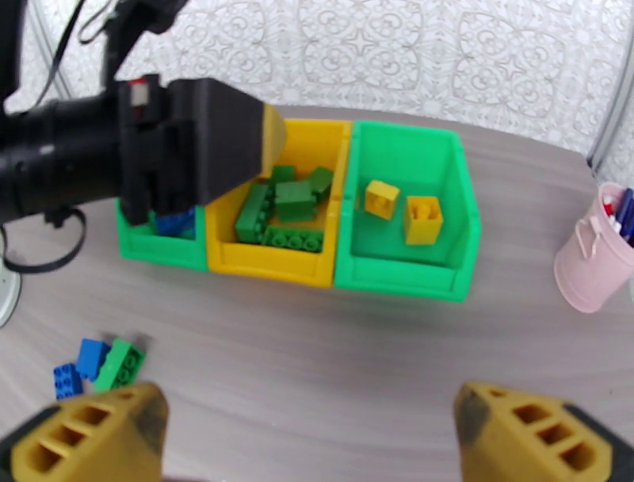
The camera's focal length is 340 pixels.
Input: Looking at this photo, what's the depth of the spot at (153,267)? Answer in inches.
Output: 13.9 in
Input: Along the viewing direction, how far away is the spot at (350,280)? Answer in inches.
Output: 11.0 in
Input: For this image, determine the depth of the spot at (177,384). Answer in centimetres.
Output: 27.0 cm
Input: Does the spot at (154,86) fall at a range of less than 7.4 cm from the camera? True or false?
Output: False
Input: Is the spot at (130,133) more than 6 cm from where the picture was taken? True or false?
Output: True
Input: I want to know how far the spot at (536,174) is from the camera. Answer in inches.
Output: 15.5 in
